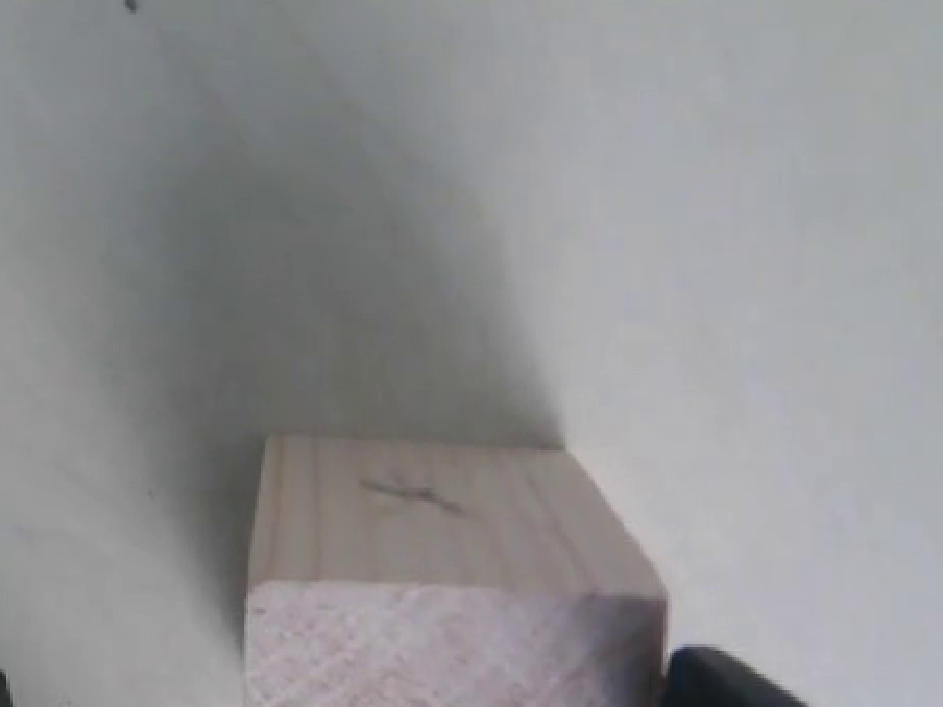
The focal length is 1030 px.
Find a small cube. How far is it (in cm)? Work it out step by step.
Position in the image: (449, 697)
Endpoints: (244, 671), (658, 703)
Apparent span = sqrt((658 - 244)**2 + (703 - 671)**2) = 415 px
True span ~ 4.9 cm
Distance from the camera = focal length * true span / apparent span = 1030 * 4.9 / 415 = 12.2 cm
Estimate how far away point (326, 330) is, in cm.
16.0
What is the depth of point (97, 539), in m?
0.170
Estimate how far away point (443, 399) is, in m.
0.164
